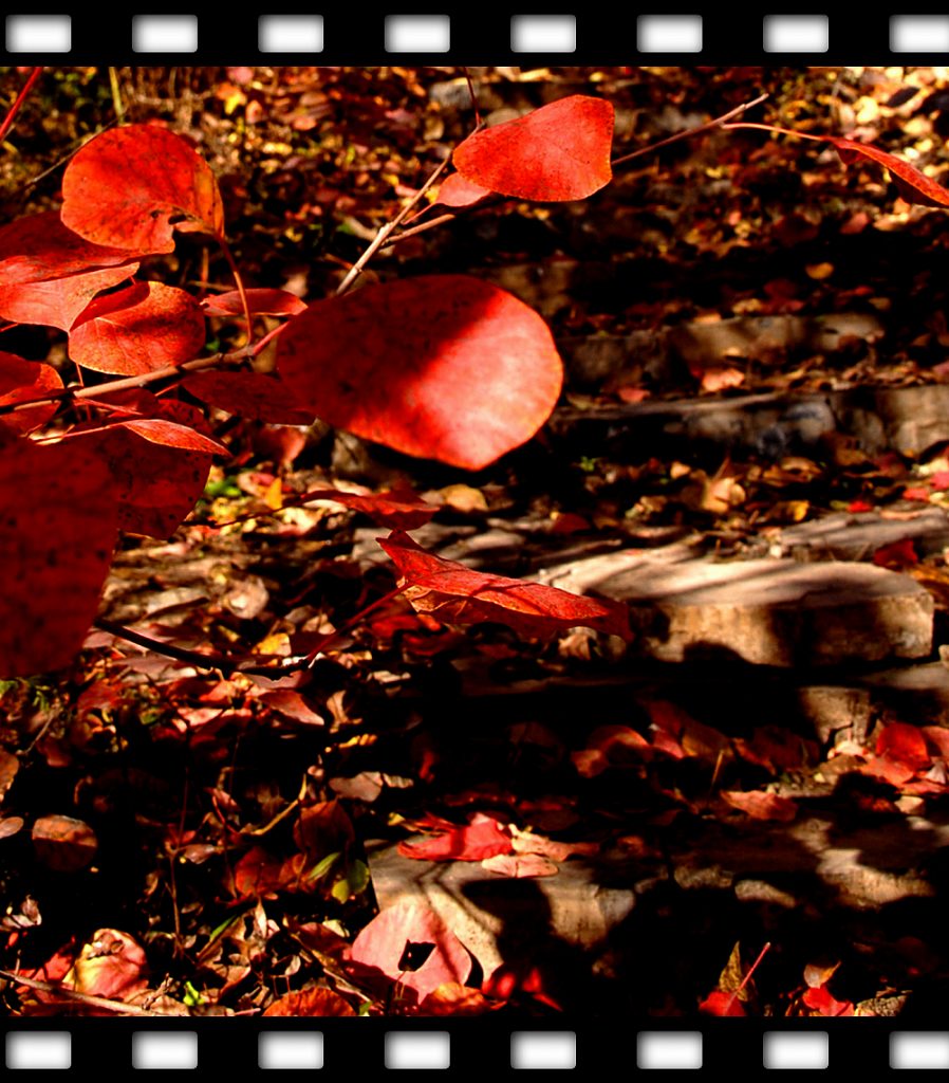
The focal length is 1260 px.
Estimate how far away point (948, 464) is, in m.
1.44
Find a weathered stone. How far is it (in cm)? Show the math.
Location: (760, 606)
Endpoints: (545, 581), (932, 626)
Size in the image = √((932 − 545)² + (626 − 581)²) = 390 px
Physical size ≈ 32.0 cm
Depth = focal length × physical size / size in the image = 1260 × 32.0 / 390 = 103.4 cm
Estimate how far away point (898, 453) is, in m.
1.47
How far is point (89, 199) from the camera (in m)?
0.41
